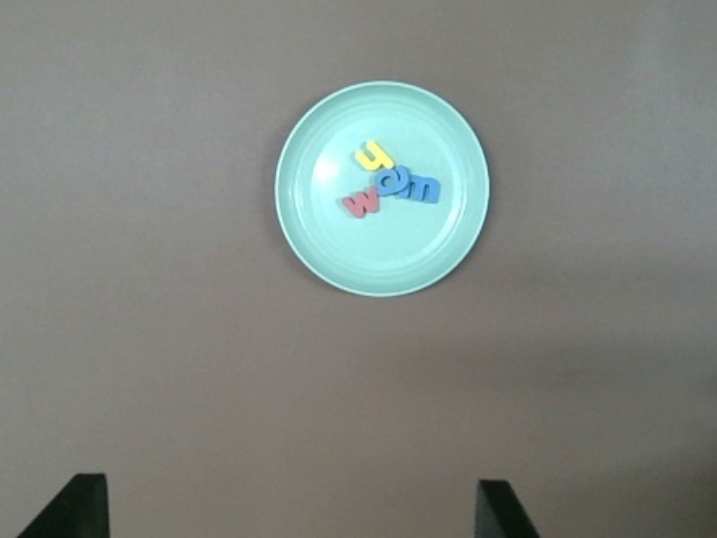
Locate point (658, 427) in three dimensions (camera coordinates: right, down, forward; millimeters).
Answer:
(304, 161, 644)

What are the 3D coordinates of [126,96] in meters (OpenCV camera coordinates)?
(-0.226, -0.168, 0.600)

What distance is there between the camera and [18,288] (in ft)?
2.036

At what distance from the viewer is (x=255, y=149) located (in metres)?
0.607

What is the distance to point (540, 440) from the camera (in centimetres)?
64.4

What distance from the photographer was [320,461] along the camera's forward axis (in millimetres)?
644

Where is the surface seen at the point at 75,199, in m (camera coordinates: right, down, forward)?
(-0.283, -0.069, 0.611)

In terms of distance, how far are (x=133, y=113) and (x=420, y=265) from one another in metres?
0.316

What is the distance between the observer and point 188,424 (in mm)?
638

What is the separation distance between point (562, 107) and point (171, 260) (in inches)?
16.09

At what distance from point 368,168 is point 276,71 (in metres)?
0.129

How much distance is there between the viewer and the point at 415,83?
60.2cm

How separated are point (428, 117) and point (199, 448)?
0.405 metres

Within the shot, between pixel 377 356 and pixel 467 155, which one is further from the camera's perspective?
pixel 377 356

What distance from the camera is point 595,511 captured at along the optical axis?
0.653 meters

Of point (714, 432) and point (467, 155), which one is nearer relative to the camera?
point (467, 155)

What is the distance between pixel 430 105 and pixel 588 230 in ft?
0.648

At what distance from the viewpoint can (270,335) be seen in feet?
2.062

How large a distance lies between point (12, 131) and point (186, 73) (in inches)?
7.25

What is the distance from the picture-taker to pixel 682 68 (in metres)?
0.603
